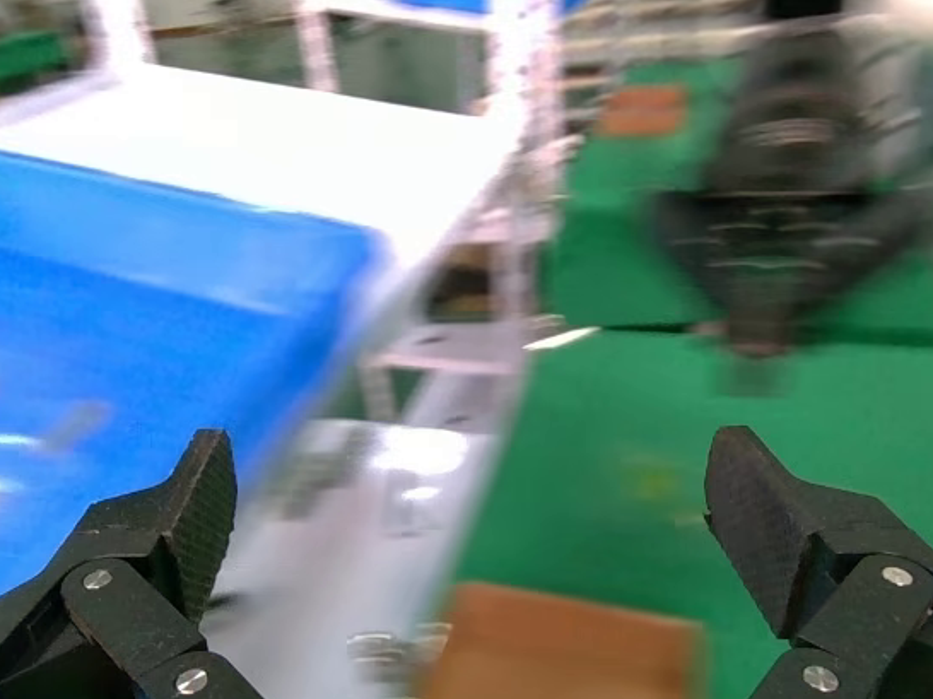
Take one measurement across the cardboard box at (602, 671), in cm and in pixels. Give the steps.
Actual span ≈ 19.8 cm
Opposite edges: (429, 671), (703, 671)
Span in pixels = 703 - 429 = 274 px
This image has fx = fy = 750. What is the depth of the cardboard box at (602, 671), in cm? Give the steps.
Depth = focal length * actual span / span in pixels = 750 * 19.8 / 274 = 54.2 cm
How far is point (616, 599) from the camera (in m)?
0.616
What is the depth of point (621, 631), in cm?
54.5
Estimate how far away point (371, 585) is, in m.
0.807
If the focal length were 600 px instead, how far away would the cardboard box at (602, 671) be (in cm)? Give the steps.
Depth = focal length * actual span / span in pixels = 600 * 19.8 / 274 = 43.4 cm
